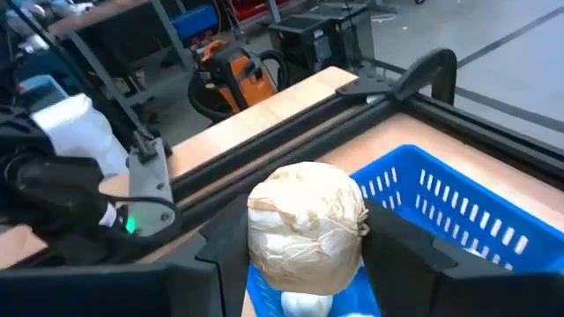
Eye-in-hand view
I wonder if the blue basket at pixel (458, 219) is further away from the camera than the spot at (202, 27). Reply YES or NO.
NO
I wonder if the spot at (77, 77) is further away from the camera than the cream-white bulb at pixel (307, 224). Reply YES or NO.
YES
I wonder if the spot at (510, 83) is further away from the camera than the spot at (385, 144). Reply YES or NO.
YES
I wonder if the spot at (523, 29) is further away from the camera than the spot at (218, 17). Reply YES or NO.
NO
